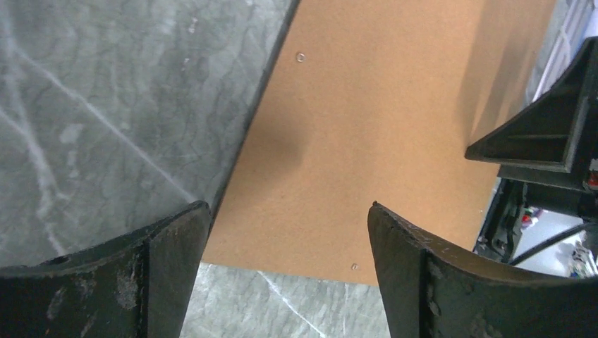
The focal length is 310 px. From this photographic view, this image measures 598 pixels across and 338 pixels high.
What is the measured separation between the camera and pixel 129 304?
0.265 ft

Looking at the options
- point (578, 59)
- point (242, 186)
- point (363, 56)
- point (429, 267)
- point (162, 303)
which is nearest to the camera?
point (429, 267)

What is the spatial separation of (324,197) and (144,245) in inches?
4.89

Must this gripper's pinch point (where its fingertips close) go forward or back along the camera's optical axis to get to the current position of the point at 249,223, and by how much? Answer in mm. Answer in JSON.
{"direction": "forward", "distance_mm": 19}

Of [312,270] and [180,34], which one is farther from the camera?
[312,270]

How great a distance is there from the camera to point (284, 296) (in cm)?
19.5

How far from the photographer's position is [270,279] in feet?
0.61

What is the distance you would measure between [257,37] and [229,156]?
61mm

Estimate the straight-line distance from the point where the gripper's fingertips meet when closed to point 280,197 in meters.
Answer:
0.03

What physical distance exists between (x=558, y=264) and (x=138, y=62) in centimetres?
80.8

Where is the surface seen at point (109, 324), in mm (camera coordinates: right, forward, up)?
(-45, 72, -37)

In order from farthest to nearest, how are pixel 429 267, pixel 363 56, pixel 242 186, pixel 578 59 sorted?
pixel 578 59, pixel 363 56, pixel 242 186, pixel 429 267

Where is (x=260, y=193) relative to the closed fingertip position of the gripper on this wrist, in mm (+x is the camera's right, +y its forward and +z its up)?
(-15, 20, 5)

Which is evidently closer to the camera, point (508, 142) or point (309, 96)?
point (309, 96)

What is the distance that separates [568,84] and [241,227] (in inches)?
10.46

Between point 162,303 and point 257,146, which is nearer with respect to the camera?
point 162,303

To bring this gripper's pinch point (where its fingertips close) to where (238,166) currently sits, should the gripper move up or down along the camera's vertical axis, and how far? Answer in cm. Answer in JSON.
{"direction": "up", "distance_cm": 2.0}

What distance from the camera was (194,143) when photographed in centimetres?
14.3

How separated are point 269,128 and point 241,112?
1.8cm

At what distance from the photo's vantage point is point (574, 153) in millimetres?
226

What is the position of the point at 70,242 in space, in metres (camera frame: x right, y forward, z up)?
(-0.092, 0.122, -0.029)

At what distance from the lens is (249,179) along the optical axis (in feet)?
0.54

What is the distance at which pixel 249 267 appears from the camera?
0.572 feet

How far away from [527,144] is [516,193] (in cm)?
15.1

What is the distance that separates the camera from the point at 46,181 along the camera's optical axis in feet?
0.37

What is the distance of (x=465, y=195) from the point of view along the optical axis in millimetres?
311

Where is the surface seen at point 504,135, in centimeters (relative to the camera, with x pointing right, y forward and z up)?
(18.2, 26.6, 3.1)
